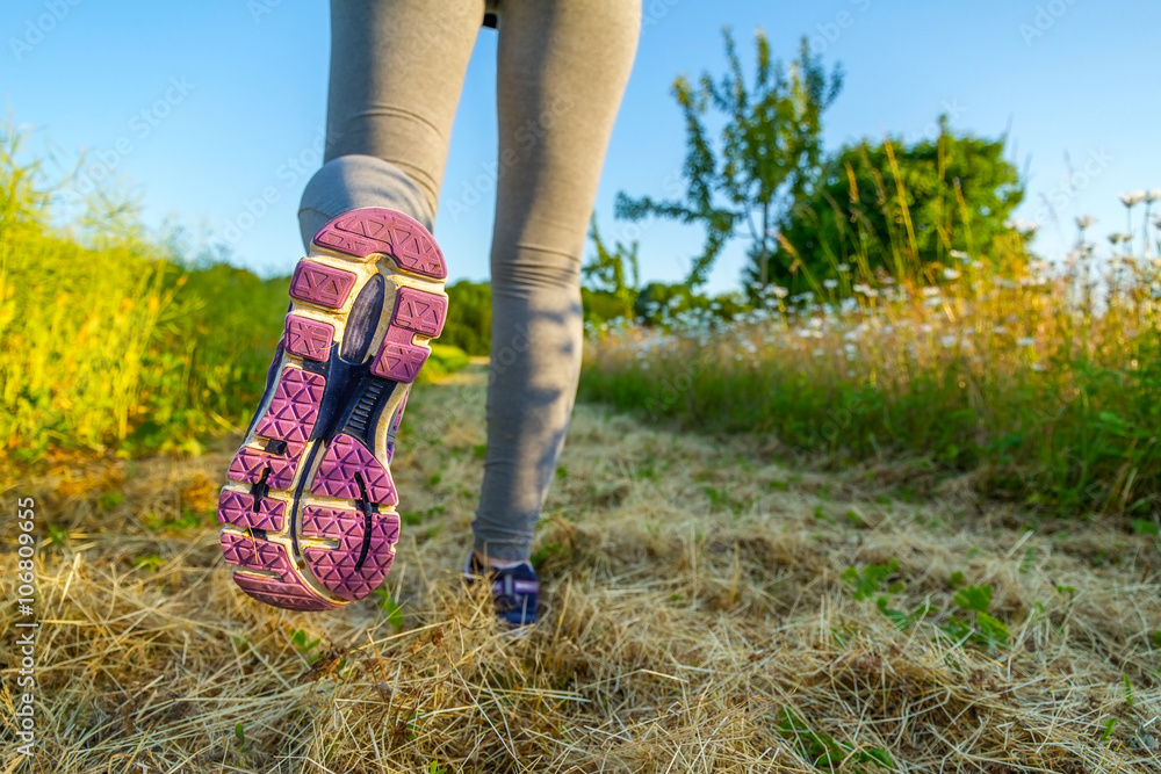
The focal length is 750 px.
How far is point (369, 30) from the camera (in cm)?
65.5
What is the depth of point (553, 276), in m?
0.798
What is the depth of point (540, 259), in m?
0.787
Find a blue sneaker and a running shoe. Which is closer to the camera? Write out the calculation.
Blue sneaker: at (507, 590), depth ≈ 79.3 cm
Running shoe: at (333, 417), depth ≈ 55.2 cm
Comparison: 55.2 < 79.3
Closer to the camera: running shoe
